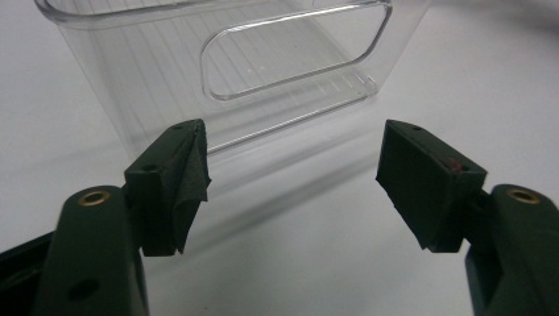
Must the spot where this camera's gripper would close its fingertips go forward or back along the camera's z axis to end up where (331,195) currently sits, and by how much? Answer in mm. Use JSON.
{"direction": "forward", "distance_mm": 37}

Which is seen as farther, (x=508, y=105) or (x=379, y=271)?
(x=508, y=105)

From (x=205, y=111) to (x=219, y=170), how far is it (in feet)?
0.125

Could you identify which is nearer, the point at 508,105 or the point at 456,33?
the point at 508,105

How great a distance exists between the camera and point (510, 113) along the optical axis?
202mm

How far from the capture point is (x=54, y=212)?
11.9 centimetres

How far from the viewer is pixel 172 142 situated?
0.279 feet

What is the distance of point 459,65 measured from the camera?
224 mm

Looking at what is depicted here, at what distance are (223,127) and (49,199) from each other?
0.084 meters

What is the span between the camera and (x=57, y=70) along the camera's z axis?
0.161m

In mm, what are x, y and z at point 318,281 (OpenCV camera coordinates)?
(16, 53, 122)

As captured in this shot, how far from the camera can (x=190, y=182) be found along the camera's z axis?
0.288 ft

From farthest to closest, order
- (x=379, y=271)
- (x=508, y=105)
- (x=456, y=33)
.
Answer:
(x=456, y=33), (x=508, y=105), (x=379, y=271)

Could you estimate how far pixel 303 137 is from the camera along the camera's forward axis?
0.162 meters

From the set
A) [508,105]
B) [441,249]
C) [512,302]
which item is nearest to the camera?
[512,302]

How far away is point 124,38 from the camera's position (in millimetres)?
78

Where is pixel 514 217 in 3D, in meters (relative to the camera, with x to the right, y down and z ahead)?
(0.052, 0.013, 0.063)

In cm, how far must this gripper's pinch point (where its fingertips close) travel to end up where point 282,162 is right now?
4.4

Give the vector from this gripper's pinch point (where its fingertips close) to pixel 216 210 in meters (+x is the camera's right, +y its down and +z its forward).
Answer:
(-0.034, 0.028, 0.024)

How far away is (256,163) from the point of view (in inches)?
5.83

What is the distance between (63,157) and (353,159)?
145mm

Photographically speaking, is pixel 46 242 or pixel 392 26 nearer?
pixel 46 242

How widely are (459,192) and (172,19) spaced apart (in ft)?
0.296

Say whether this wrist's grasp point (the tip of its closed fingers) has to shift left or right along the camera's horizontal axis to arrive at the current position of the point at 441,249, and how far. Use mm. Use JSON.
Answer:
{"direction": "right", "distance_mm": 41}

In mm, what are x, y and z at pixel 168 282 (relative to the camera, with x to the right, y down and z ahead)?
(-44, 49, 113)

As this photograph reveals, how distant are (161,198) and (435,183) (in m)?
0.072

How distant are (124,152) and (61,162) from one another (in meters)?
0.027
